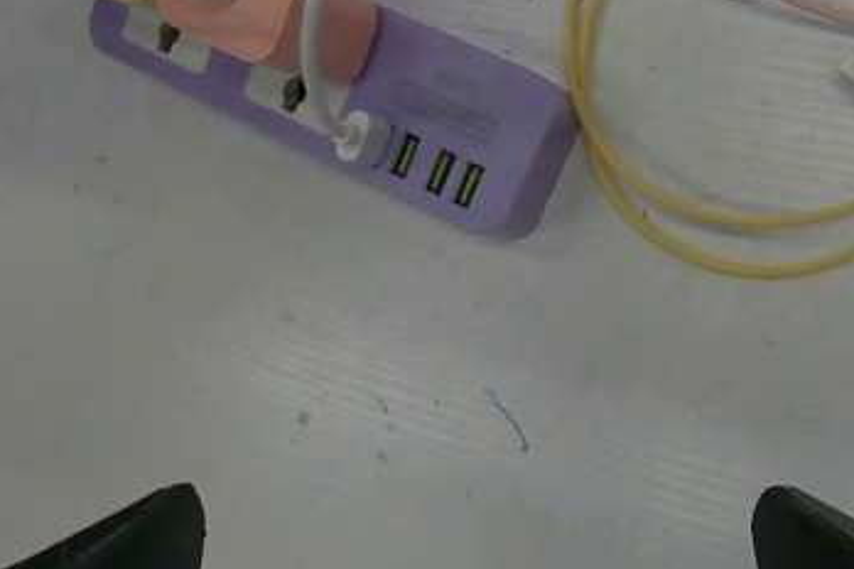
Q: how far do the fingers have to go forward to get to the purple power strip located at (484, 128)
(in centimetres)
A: Looks like 15.0 centimetres.
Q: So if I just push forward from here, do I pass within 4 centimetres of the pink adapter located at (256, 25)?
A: No.
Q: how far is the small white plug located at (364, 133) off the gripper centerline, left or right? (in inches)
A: 1.3 inches left.
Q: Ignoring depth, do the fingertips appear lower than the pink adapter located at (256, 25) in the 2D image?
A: Yes.
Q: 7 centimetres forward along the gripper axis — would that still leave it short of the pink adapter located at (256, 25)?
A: Yes.
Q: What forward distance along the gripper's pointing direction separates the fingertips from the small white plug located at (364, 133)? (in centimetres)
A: 14.4 centimetres.
